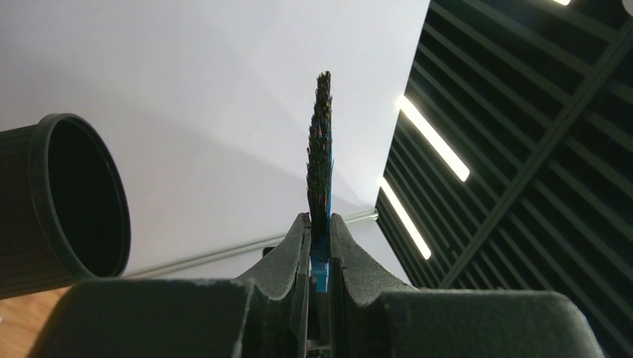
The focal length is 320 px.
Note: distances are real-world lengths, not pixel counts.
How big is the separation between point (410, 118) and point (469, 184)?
0.973 meters

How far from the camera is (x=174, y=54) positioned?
1.898 feet

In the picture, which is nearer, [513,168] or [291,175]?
[291,175]

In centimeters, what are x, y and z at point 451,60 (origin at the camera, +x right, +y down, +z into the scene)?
(119.0, -112.4, 296.5)

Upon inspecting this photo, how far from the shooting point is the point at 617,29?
1.795 m

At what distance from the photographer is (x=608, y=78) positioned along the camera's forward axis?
6.132 ft

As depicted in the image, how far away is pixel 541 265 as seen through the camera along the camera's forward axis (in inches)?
96.16

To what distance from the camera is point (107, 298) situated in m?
0.032

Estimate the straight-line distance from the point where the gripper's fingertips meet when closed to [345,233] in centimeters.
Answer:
3.5

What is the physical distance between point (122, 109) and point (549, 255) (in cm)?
281.4

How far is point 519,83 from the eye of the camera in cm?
239.7

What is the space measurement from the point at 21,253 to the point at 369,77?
2.280 ft

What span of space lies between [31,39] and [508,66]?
2.823 m

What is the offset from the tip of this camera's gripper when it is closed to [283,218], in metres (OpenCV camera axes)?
(-0.129, 0.105, 0.929)

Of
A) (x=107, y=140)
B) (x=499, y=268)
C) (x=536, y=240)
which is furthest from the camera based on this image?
(x=499, y=268)

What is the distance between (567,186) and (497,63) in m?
1.082

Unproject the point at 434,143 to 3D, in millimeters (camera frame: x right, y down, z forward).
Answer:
(1092, -378, 3152)

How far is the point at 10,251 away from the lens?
33.3 centimetres

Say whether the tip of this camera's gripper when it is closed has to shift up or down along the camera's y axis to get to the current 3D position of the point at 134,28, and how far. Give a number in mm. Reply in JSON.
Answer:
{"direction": "up", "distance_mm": 271}

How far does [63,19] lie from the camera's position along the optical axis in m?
0.483

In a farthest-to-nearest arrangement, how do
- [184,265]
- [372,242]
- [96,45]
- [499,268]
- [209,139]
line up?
[499,268], [372,242], [184,265], [209,139], [96,45]

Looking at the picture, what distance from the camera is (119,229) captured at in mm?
528

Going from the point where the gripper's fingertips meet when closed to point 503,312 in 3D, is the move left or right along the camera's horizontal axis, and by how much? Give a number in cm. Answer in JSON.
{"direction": "right", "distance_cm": 1.9}

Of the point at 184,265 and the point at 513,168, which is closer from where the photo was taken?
the point at 184,265

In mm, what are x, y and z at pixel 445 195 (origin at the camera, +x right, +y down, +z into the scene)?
(1202, 126, 3153)

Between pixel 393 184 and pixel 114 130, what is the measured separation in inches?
141.28

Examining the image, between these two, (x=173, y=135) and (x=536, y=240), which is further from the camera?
(x=536, y=240)
